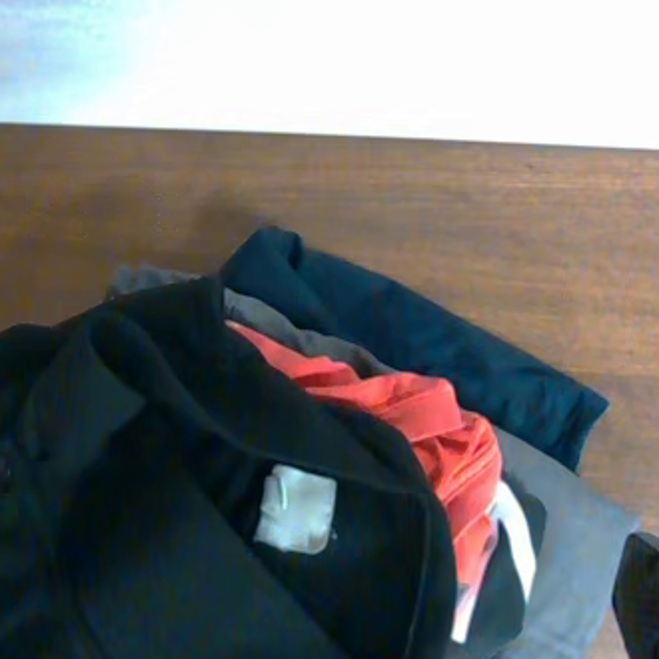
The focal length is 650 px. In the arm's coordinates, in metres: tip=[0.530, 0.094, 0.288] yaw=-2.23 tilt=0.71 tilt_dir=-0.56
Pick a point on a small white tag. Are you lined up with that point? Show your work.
Small white tag: pixel (298, 498)
Spot straight below the gripper: (334, 533)
Error right in the image ≈ -0.013 m
Error up in the image ≈ 0.012 m
Image right, in the arm's axes = (cos(yaw), sin(yaw)) = (cos(-2.23), sin(-2.23)) = (-0.612, -0.790)
Image up, in the arm's axes = (-sin(yaw), cos(yaw)) = (0.790, -0.612)
Move = error right · image right + error up · image up = -0.013 · (-0.612, -0.790) + 0.012 · (0.790, -0.612) = (0.017, 0.003) m
Target = tip + move = (0.530, 0.094) + (0.017, 0.003) = (0.547, 0.097) m
Length of the move = √(0.017² + 0.003²) = 0.017 m
Lined up (within 0.02 m)? 0.017 < 0.02, so yes
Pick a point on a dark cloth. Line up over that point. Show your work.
Dark cloth: pixel (338, 300)
Spot straight below the gripper: (334, 533)
Error right in the image ≈ -0.002 m
Error up in the image ≈ 0.129 m
Image right, in the arm's axes = (cos(yaw), sin(yaw)) = (cos(-2.23), sin(-2.23)) = (-0.612, -0.790)
Image up, in the arm's axes = (-sin(yaw), cos(yaw)) = (0.790, -0.612)
Move = error right · image right + error up · image up = -0.002 · (-0.612, -0.790) + 0.129 · (0.790, -0.612) = (0.103, -0.077) m
Target = tip + move = (0.530, 0.094) + (0.103, -0.077) = (0.633, 0.017) m
Length of the move = √(0.103² + (-0.077)²) = 0.129 m
Already lined up (within 0.02 m)? 0.129 ≥ 0.02, so no
